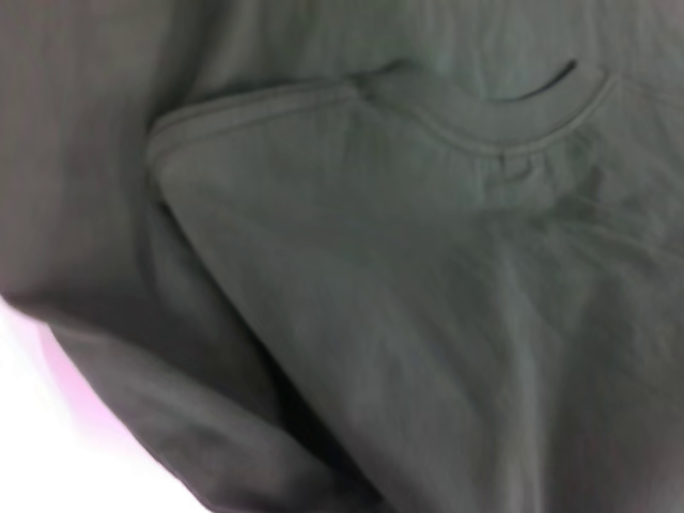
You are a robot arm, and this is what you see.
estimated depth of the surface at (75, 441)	210 mm.
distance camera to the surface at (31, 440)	202 mm.
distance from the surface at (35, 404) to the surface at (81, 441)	19 mm.
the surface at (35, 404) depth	203 mm.
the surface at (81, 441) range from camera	211 mm.
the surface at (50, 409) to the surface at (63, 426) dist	7 mm.
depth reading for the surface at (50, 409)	205 mm.
